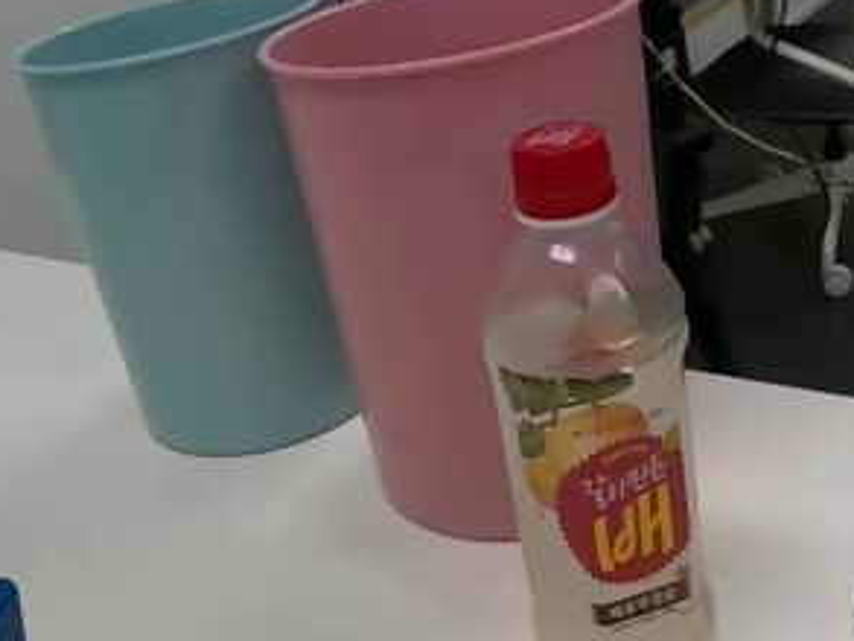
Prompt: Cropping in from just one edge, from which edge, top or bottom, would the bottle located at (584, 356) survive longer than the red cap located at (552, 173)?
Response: Top.

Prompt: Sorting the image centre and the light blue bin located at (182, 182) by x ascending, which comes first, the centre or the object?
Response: The object.

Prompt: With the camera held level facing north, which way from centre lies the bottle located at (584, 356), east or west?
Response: East.

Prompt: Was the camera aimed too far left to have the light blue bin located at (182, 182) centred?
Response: No.

